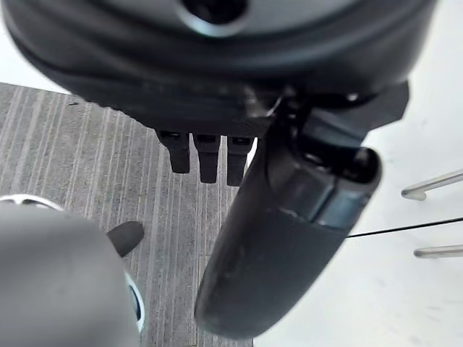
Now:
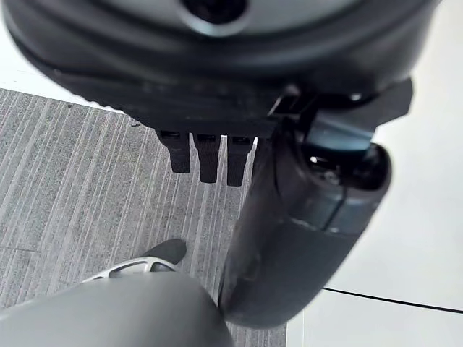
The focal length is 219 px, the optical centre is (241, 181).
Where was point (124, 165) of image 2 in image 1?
[63, 148]
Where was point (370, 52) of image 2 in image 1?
on the gripper
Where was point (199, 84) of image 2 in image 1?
on the gripper
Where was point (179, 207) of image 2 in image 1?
[131, 189]
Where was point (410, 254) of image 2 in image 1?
hidden
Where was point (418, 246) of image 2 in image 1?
hidden
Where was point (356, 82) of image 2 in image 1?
on the gripper
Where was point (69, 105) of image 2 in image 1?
out of view
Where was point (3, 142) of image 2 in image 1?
out of view
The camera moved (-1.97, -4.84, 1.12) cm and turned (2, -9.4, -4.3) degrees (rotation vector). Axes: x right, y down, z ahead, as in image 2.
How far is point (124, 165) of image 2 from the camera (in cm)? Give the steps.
Same point in image 1: (63, 148)
Lens distortion: small
With the camera's turn undone = (63, 148) rotated by (-2, 9.4, 4.3) degrees = (119, 148)
Disparity in y = 148 − 165 = -17 px
Pixels from centre = 148 − 181 = -33 px
Depth = (focal length × move down − pixels from centre × move ahead) / disparity = (219 × (-4.84) − (-33) × 1.12) / (-17) = (-1059.96 − (-36.96)) / (-17) = -1023 / (-17) = 60.2 cm
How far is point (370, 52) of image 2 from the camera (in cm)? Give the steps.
Same point in image 1: it moves with the camera, so can't triangulate
Depth by eye ≈ 4.5 cm
